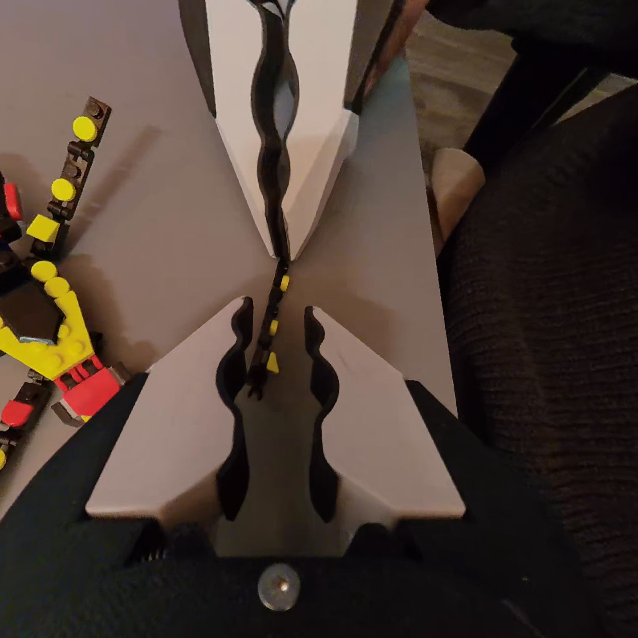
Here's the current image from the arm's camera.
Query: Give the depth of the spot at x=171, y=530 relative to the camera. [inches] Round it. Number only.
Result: 2
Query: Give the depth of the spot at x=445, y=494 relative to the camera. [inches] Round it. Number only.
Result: 3
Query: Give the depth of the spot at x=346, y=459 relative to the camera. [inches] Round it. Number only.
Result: 3
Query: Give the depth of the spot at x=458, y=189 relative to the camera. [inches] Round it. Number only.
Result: 11
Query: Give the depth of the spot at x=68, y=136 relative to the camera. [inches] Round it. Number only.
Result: 7
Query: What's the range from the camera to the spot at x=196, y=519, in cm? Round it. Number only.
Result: 6
